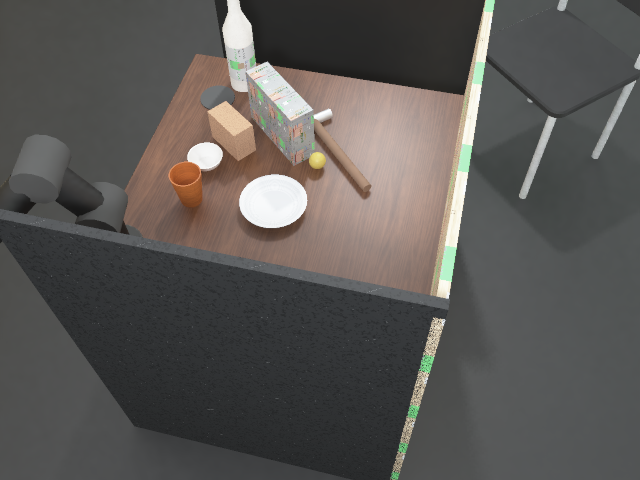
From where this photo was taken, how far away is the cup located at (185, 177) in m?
1.63m
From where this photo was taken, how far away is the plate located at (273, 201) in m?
1.64m
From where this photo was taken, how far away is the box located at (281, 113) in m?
1.60m
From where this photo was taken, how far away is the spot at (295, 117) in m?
1.58m
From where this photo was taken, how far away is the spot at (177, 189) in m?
1.57m
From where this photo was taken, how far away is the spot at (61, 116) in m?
2.85m
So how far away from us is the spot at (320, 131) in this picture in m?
1.74m
